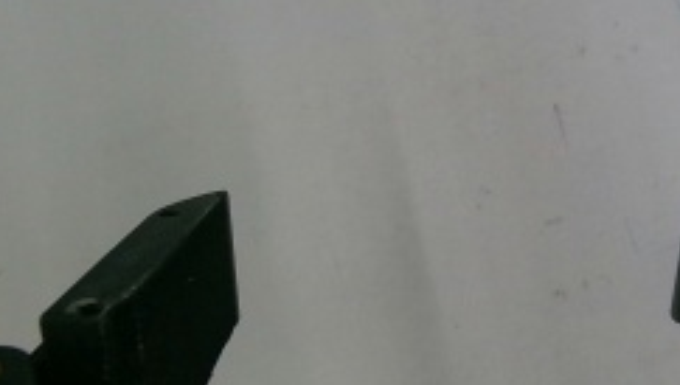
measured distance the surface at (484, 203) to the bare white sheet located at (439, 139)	3cm
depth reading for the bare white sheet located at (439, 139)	23cm
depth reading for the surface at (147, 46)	25cm
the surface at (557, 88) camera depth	23cm
